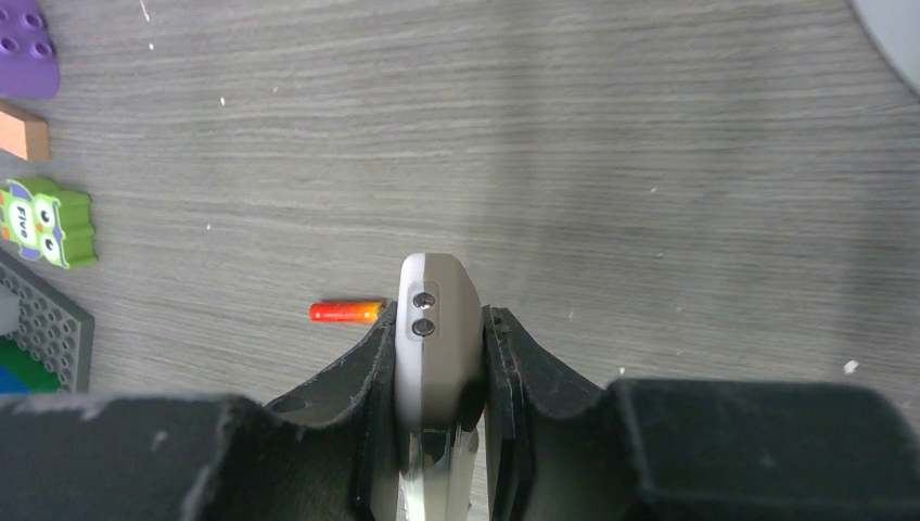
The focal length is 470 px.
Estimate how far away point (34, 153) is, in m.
0.303
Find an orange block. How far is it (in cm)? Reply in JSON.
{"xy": [24, 129], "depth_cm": 29.4}
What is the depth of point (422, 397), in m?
0.101
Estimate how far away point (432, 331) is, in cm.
10.8
